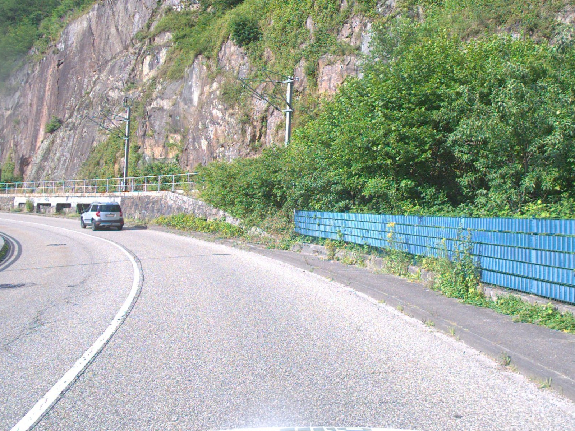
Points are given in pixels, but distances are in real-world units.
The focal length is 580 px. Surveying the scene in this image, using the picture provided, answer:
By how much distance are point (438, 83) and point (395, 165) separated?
260cm

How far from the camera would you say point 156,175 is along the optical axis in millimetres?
53755

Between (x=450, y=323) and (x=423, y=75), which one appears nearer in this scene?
(x=450, y=323)

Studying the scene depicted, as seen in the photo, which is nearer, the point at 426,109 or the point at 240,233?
the point at 426,109

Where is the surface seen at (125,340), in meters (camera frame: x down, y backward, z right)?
(1.47, -7.22, -2.00)

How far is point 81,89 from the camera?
7546 cm

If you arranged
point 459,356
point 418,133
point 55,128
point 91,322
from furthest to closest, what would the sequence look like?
point 55,128, point 418,133, point 91,322, point 459,356

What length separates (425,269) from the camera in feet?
38.7

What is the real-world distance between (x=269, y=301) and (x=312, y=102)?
3139 centimetres

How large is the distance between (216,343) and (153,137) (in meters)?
50.7

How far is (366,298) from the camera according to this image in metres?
10.3

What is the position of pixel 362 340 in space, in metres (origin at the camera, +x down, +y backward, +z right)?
(1.44, -7.04, 0.91)

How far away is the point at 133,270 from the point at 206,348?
30.6ft

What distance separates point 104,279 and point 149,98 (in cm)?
5375

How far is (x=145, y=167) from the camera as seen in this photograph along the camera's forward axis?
2134 inches

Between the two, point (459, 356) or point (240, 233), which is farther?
point (240, 233)

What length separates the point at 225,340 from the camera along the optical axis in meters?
7.07

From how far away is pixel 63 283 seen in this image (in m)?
13.4

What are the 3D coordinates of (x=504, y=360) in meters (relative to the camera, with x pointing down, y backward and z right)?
(1.41, -5.90, 2.21)

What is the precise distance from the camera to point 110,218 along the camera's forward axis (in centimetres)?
3451

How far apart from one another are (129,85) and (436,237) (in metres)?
63.1

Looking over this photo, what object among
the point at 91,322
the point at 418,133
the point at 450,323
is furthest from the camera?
the point at 418,133

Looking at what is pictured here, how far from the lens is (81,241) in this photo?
28.0 meters
